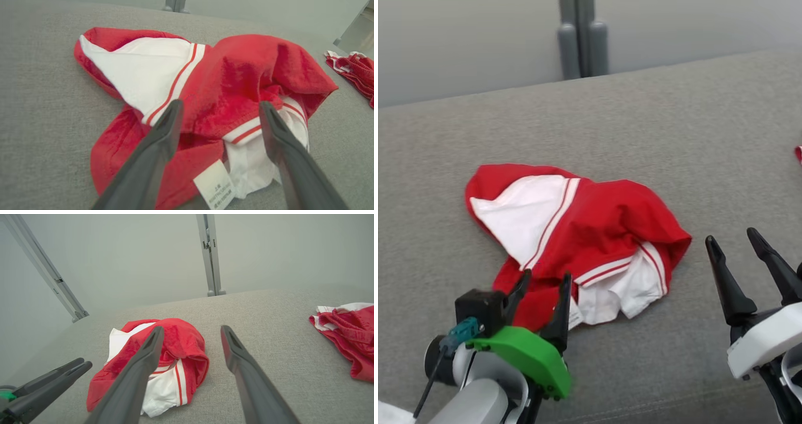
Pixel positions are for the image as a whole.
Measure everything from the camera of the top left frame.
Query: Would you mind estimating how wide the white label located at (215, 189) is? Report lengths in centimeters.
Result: Roughly 2.6 cm
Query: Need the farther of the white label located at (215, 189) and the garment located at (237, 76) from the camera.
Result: The garment
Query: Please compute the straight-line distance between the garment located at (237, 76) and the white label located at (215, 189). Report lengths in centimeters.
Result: Roughly 9.3 cm
